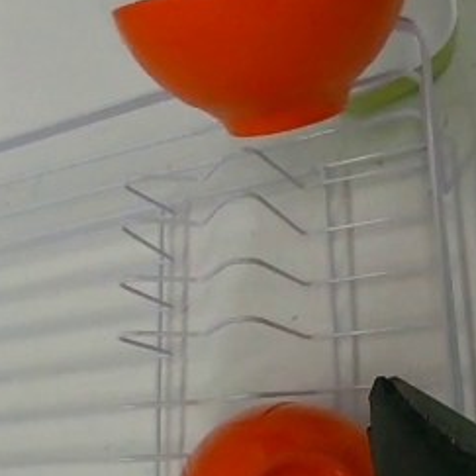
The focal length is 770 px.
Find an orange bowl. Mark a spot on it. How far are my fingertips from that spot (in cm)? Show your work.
Where the fingertips would meet: pixel (148, 392), depth ≈ 14.9 cm
Orange bowl: pixel (267, 46), depth ≈ 24.8 cm
Ahead = object depth - fingertip depth = 24.8 - 14.9 = 9.9 cm
Right of the fingertips ≈ 3.4 cm
Down from the fingertips ≈ -10.0 cm
Distance = √(ahead² + right² + down²) = √(9.9² + 3.4² + (-10.0)²) = 14.5 cm
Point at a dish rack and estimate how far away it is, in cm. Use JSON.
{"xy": [118, 277], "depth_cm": 52.8}
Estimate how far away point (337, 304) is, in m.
0.441
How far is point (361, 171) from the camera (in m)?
0.457
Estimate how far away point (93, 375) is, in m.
0.515
